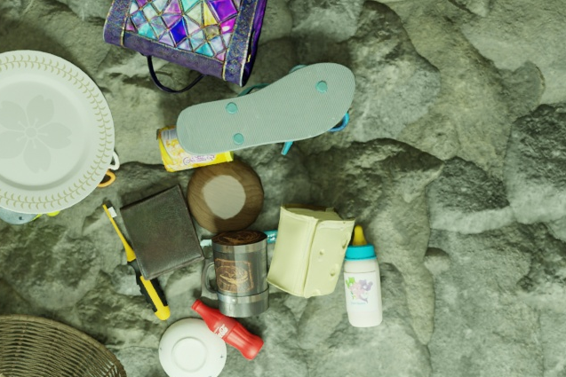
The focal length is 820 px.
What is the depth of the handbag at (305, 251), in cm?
115.0
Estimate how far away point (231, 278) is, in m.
1.147
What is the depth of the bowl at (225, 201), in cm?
120.5
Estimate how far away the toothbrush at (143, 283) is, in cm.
122.8
